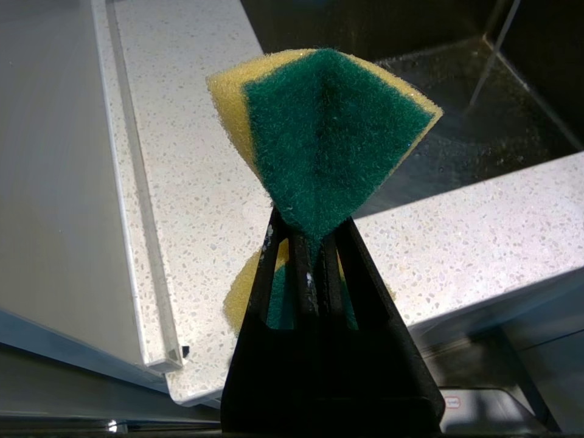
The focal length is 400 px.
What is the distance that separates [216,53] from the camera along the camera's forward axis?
1.479ft

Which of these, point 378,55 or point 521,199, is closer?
point 521,199

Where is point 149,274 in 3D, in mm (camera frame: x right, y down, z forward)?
(-101, 39, 276)

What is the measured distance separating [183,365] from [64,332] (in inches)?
5.41

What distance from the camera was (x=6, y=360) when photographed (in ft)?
0.513

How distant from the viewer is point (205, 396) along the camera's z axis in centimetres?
27.8

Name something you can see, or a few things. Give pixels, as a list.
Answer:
- sponge (321, 131)

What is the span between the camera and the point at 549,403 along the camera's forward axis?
0.934 m

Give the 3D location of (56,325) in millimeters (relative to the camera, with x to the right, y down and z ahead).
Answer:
(-99, 45, 159)

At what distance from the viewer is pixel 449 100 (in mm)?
655

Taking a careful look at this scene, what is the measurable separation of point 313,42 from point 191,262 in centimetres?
45.8

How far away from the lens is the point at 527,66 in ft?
2.207

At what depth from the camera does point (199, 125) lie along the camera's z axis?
15.54 inches

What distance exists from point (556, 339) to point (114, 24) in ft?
3.330

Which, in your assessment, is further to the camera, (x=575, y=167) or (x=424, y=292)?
(x=575, y=167)

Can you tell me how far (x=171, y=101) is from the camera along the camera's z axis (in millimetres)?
412

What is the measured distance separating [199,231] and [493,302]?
245 millimetres

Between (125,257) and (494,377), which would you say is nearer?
(125,257)
